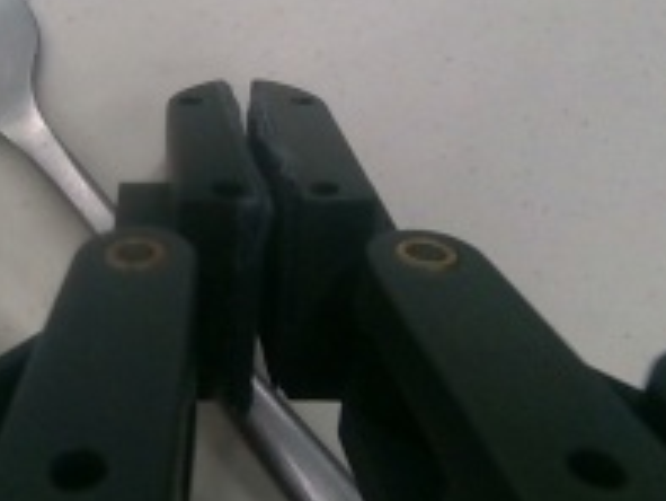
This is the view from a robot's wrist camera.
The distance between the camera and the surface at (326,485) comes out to 11.3 centimetres.
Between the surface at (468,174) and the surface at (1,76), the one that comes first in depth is the surface at (1,76).
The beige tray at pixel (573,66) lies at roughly 13.0 centimetres from the camera.
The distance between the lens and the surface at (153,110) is 10.8 centimetres.
